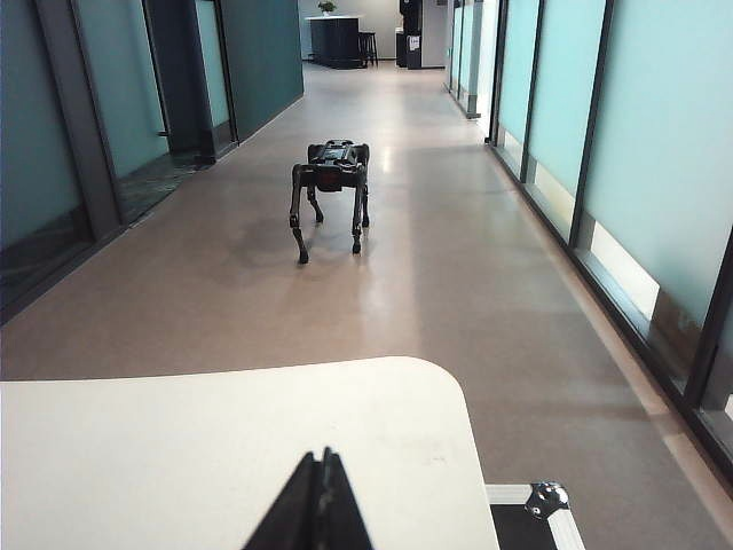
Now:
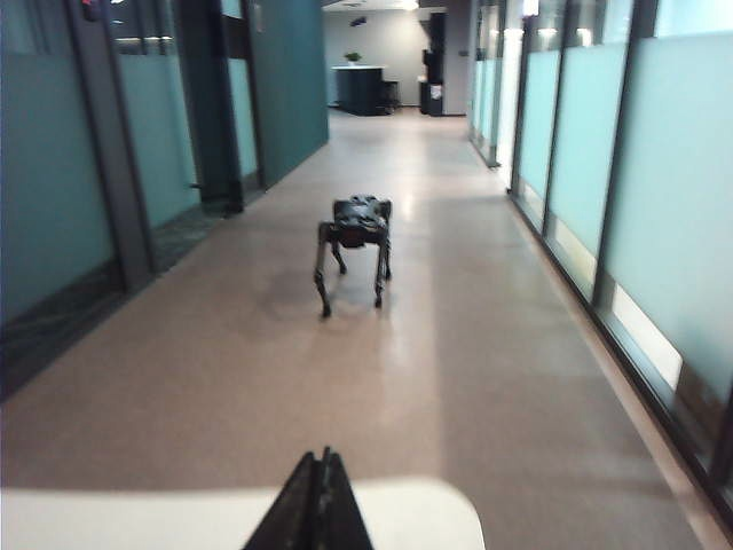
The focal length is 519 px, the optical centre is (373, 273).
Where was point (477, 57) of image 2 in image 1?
[455, 4]
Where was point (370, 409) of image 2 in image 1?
[349, 348]
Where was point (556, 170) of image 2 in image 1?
[535, 113]
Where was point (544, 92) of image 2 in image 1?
[523, 33]
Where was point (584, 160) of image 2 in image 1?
[564, 99]
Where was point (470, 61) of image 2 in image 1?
[448, 9]
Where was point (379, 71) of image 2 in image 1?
[355, 21]
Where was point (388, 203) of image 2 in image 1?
[365, 146]
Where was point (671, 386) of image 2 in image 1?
[647, 317]
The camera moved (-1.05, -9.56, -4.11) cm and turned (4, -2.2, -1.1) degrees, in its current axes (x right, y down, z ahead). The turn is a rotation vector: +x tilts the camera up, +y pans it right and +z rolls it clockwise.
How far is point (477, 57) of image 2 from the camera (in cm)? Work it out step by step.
Same point in image 1: (455, 4)
Lens distortion: small
Without the rotation = (455, 4) rotated by (-4, 2.2, 1.1) degrees = (477, 49)
Disparity in y = 49 - 57 = -8 px, too small to triangulate
Depth ≈ 698.1 cm
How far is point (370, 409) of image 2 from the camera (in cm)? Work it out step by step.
Same point in image 1: (349, 348)
Lens distortion: small
Without the rotation = (349, 348) rotated by (-4, 2.2, 1.1) degrees = (367, 385)
Disparity in y = 385 - 409 = -24 px
Pixels from centre = 385 - 273 = 112 px
Depth = (focal length × move down - pixels from centre × move ahead) / disparity = (519 × (-9.56) - 112 × (-4.11)) / (-24) = (-4961.64 - (-460.32)) / (-24) = -4501.32 / (-24) = 187.6 cm
